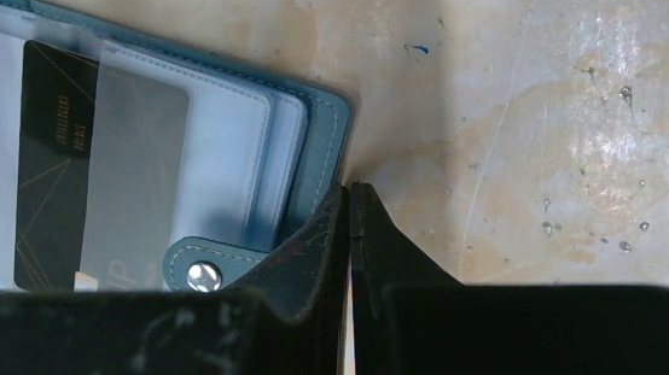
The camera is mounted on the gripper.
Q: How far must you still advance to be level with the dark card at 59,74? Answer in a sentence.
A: The fingertips would come level with the dark card at 59,74 after a forward move of 27 mm.
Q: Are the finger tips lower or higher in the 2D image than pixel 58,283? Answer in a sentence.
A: In the 2D image, the finger tips appear higher than pixel 58,283.
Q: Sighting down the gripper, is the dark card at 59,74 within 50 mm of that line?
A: no
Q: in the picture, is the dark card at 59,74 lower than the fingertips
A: No.
